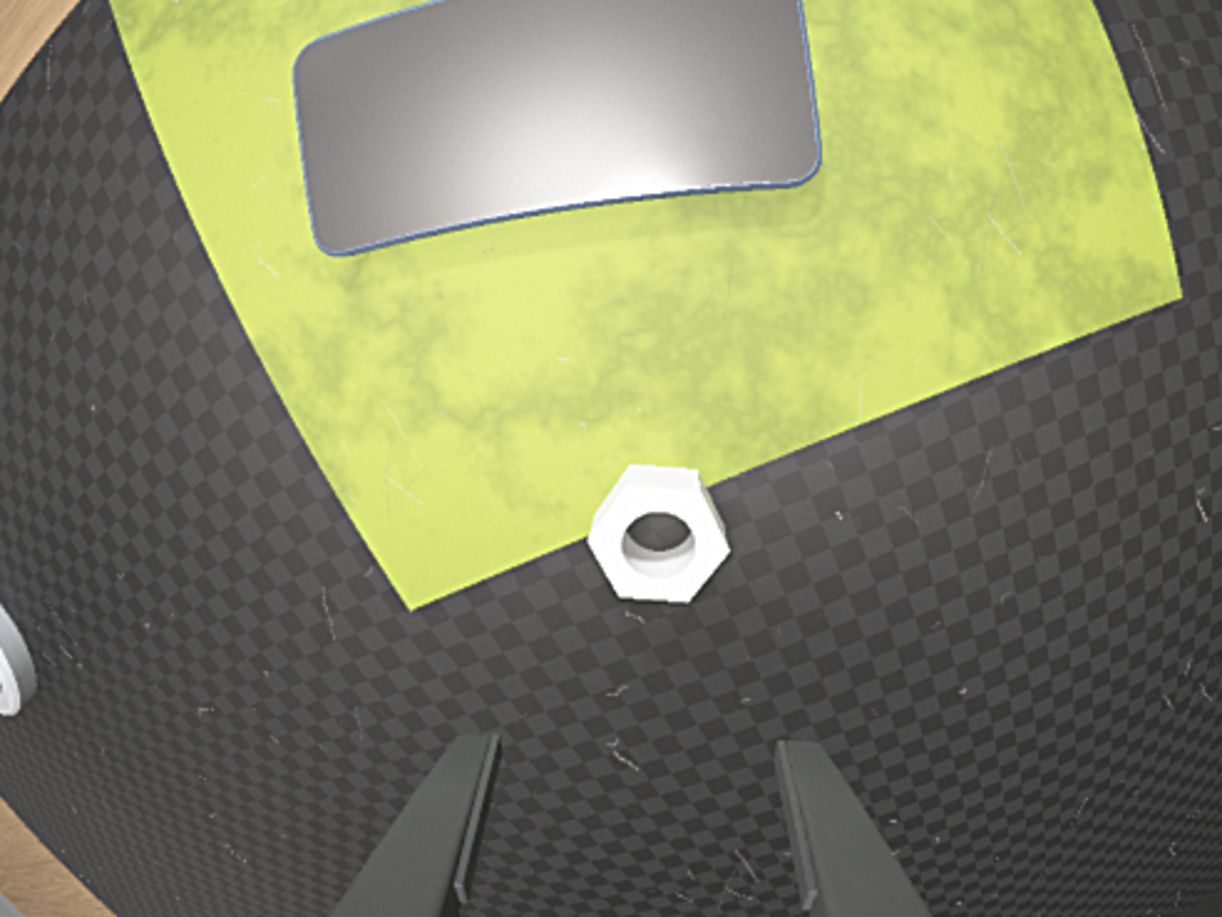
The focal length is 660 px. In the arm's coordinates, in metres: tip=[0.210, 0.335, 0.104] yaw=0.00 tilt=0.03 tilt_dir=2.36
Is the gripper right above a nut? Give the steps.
Nut: pixel (649, 565)
Going straight down, the gripper lands at: (651, 510)
Gap right in the image ≈ 0.000 m
Gap up in the image ≈ -0.015 m
Image right, in the arm's axes = (cos(yaw), sin(yaw)) = (cos(0.00), sin(0.00)) = (1.000, 0.000)
Image up, in the arm's axes = (-sin(yaw), cos(yaw)) = (0.000, 1.000)
Move = gap right * image right + gap up * image up = 0.000 * (1.000, 0.000) + (-0.015) * (0.000, 1.000) = (0.000, -0.015) m
Goal = tip + move = (0.210, 0.335) + (0.000, -0.015) = (0.210, 0.320) m
Length of the move = sqrt(0.000^2 + (-0.015)^2) = 0.015 m
Lined up (within 0.02 m)? 0.015 < 0.02, so yes
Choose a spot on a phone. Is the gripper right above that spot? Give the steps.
Phone: pixel (557, 100)
Going straight down, the gripper lands at: (651, 510)
Gap right in the image ≈ -0.030 m
Gap up in the image ≈ 0.133 m
Image right, in the arm's axes = (cos(yaw), sin(yaw)) = (cos(0.00), sin(0.00)) = (1.000, 0.000)
Image up, in the arm's axes = (-sin(yaw), cos(yaw)) = (0.000, 1.000)
Move = gap right * image right + gap up * image up = -0.030 * (1.000, 0.000) + 0.133 * (0.000, 1.000) = (-0.030, 0.133) m
Goal = tip + move = (0.210, 0.335) + (-0.030, 0.133) = (0.180, 0.468) m
Length of the move = sqrt((-0.030)^2 + 0.133^2) = 0.136 m
Lined up (within 0.02 m)? 0.136 >= 0.02, so no
